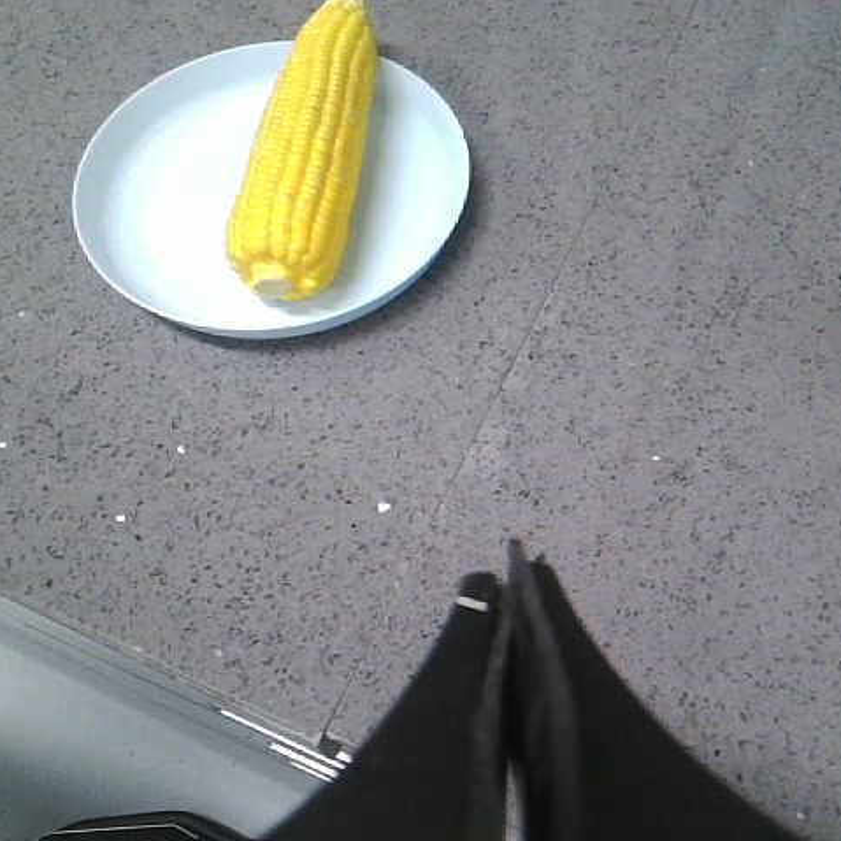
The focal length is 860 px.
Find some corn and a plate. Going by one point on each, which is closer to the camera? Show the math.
Corn: pixel (288, 222), depth ≈ 36.1 cm
Plate: pixel (160, 169), depth ≈ 43.4 cm
Comparison: 36.1 < 43.4
Answer: corn
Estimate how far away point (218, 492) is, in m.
0.350
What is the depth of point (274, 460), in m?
0.357
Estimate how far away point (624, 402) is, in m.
0.372
